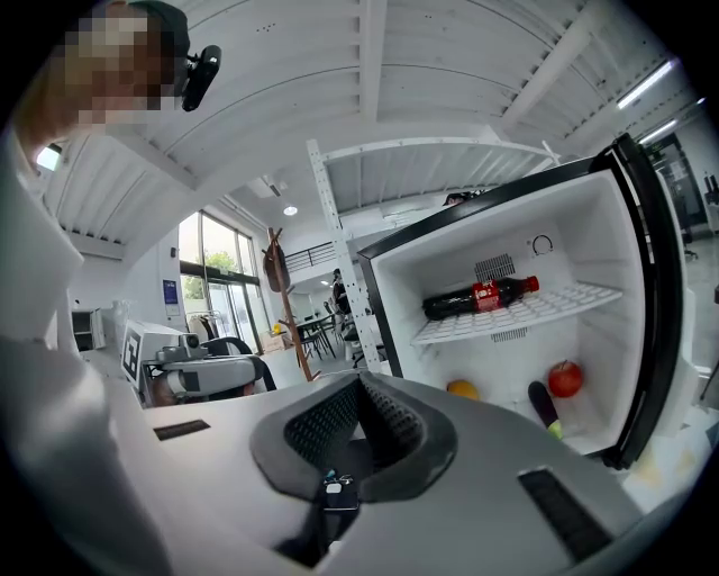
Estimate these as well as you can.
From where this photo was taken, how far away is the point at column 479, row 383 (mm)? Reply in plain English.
Somewhere near 350 millimetres.
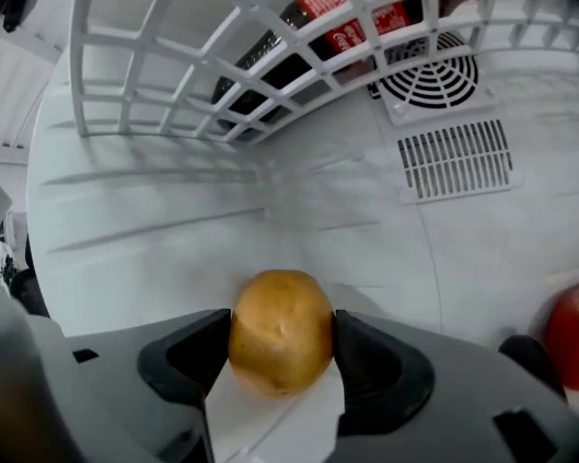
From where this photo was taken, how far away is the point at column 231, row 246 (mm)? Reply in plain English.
Somewhere near 141 millimetres.
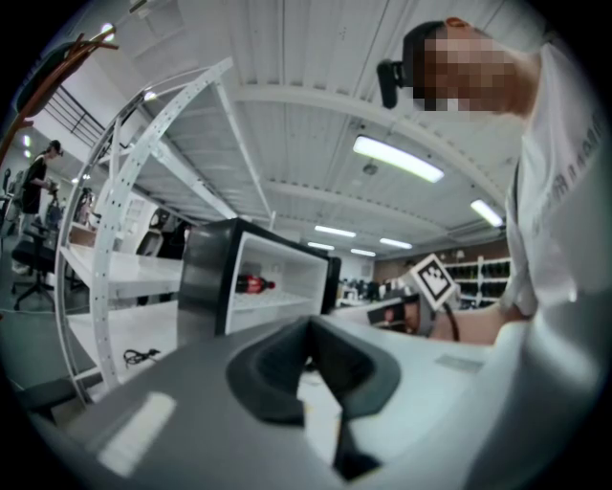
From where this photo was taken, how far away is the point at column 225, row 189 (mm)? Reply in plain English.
Somewhere near 1336 millimetres.
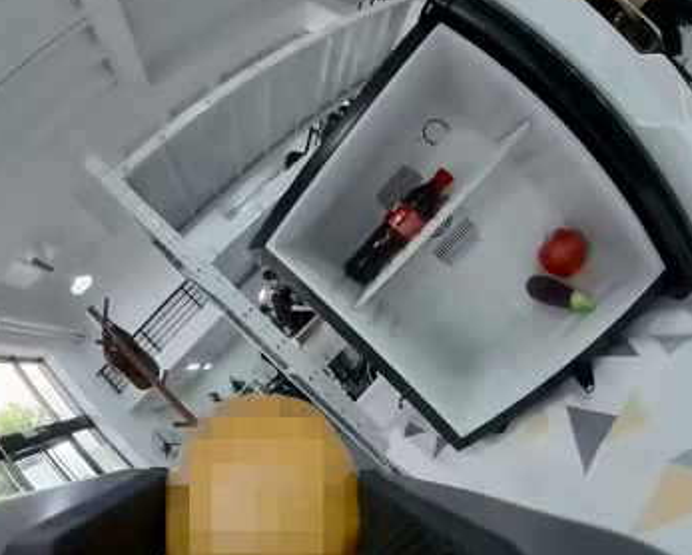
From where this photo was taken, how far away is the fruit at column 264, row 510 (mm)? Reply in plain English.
Somewhere near 63 millimetres.
